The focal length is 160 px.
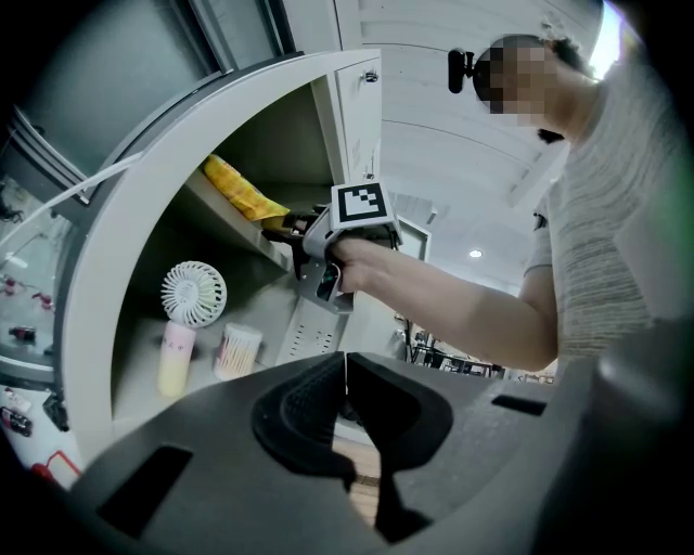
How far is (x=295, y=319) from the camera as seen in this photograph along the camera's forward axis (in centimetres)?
29.9

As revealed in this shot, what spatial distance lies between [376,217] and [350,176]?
0.915ft

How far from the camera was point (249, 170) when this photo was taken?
1.332 ft

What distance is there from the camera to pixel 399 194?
2079 millimetres

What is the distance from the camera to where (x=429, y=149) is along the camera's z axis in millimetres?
1376

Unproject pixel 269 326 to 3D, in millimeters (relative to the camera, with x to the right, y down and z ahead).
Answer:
(-154, 101, 302)

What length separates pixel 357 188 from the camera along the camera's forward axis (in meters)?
0.180

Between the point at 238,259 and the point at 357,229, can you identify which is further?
the point at 238,259

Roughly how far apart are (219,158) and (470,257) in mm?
3601

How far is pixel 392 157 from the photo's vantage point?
1.634m

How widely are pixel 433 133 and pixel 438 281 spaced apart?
1.943 m

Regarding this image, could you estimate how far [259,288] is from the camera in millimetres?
331

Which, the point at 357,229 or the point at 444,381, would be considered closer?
the point at 444,381

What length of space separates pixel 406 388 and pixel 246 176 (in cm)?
63.1

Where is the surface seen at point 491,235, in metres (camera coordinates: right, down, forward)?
(2.256, -0.631, 2.021)

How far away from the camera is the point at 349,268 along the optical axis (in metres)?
0.190

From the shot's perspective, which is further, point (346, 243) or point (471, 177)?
point (471, 177)

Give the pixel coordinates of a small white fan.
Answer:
(193, 295)
